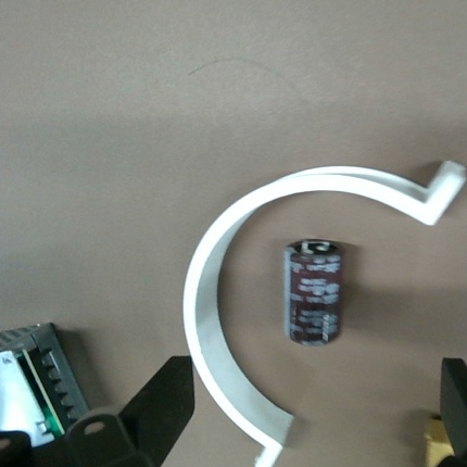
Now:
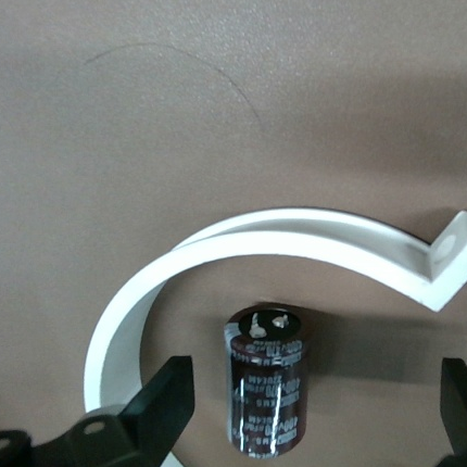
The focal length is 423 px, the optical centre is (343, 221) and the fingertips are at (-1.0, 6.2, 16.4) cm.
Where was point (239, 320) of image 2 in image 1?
[294, 246]
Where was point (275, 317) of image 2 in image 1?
[319, 245]
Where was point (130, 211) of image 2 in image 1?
[215, 176]
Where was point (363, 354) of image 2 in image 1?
[383, 275]
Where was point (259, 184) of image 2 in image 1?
[306, 151]
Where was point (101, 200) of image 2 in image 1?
[195, 170]
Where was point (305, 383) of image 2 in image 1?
[342, 293]
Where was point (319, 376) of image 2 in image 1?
[351, 295]
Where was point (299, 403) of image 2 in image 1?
[338, 305]
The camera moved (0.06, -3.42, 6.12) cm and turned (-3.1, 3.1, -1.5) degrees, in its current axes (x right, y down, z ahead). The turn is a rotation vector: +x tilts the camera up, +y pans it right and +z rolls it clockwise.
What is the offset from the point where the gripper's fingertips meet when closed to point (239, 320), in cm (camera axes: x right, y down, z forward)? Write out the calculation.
Same point in image 1: (294, 246)
Lens distortion: small
With the camera's turn undone = (294, 246) rotated by (3.1, -3.1, 1.5) degrees = (270, 222)
Shift in y = 222 - 320 = -98 px
Pixels from centre = 222 - 221 = 1 px
Depth = (focal length * move down - pixels from centre * move ahead) / shift = (423 * (-3.42) - 1 * 6.12) / (-98) = (-1446.66 - 6.12) / (-98) = -1452.78 / (-98) = 14.8 cm
Right of the camera = (x - centre x) * depth / focal length = (239 - 343) * 14.8 / 423 = -3.6 cm
Down from the camera = (y - centre y) * depth / focal length = (320 - 221) * 14.8 / 423 = 3.5 cm
From the fingertips = (right, down, depth) - fingertips = (-3.6, 3.5, 14.8) - (-1.0, 6.2, 16.4) = (-2.6, -2.7, -1.6) cm
Between the fingers? no
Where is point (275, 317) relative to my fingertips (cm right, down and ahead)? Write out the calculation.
Same point in image 1: (319, 245)
Lens distortion: small
With the camera's turn undone = (319, 245) rotated by (3.1, -3.1, 1.5) degrees = (296, 221)
Shift in y = 221 - 317 = -96 px
Pixels from centre = 221 - 221 = 0 px
Depth = (focal length * move down - pixels from centre * move ahead) / shift = (423 * (-3.42) - 0 * 6.12) / (-96) = (-1446.66 - 0) / (-96) = -1446.66 / (-96) = 15.1 cm
Right of the camera = (x - centre x) * depth / focal length = (275 - 343) * 15.1 / 423 = -2.4 cm
Down from the camera = (y - centre y) * depth / focal length = (317 - 221) * 15.1 / 423 = 3.4 cm
From the fingertips = (right, down, depth) - fingertips = (-2.4, 3.4, 15.1) - (-1.0, 6.2, 16.4) = (-1.4, -2.8, -1.3) cm
Between the fingers? no
